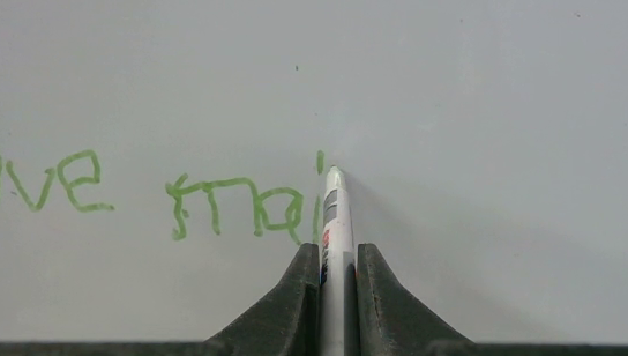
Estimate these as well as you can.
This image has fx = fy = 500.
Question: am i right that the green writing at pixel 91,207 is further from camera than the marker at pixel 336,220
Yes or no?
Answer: Yes

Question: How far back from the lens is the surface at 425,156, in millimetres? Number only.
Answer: 221

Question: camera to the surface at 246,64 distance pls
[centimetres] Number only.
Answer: 21.8

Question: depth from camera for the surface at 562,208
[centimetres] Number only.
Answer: 22.1

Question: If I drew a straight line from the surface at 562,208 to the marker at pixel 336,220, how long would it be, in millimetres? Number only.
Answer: 120

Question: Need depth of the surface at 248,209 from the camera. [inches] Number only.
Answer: 9.4

